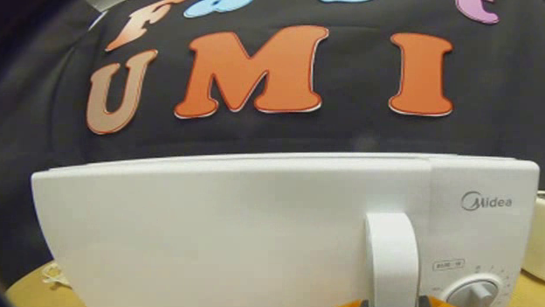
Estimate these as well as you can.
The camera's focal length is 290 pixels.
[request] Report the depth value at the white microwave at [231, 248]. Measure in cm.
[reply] 15.3
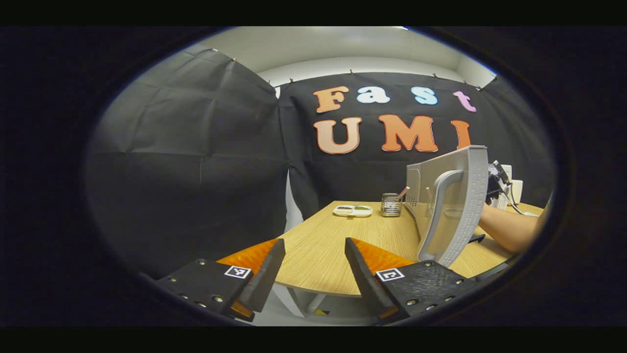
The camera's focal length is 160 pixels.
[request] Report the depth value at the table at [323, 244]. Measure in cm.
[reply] 36.6
